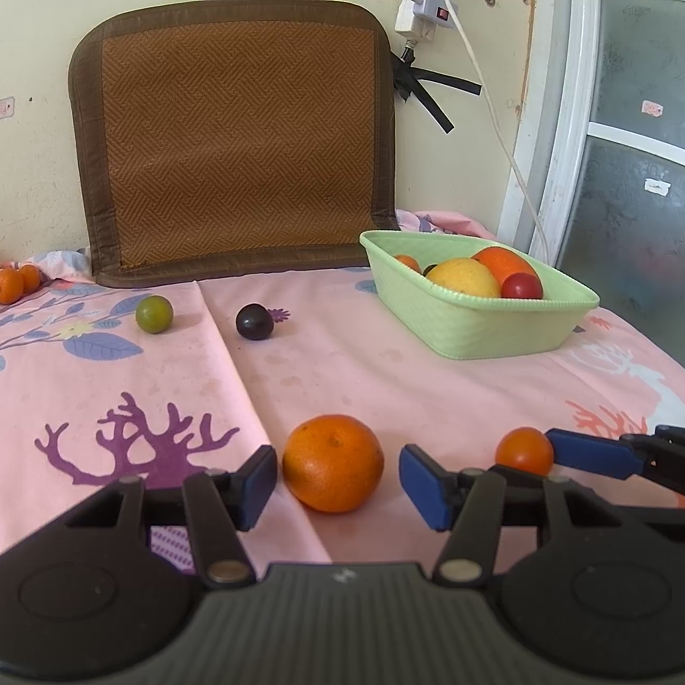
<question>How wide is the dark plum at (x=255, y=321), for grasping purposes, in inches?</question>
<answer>around 1.0 inches</answer>
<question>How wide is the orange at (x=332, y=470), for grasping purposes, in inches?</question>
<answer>around 1.5 inches</answer>
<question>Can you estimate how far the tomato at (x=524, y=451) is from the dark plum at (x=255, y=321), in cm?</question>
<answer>around 17.9 centimetres</answer>
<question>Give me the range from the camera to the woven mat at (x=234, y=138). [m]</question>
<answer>around 0.370 metres</answer>
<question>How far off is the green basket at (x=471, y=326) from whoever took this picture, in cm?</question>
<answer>around 23.7 centimetres</answer>
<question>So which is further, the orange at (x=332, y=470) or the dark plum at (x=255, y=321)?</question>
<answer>the dark plum</answer>
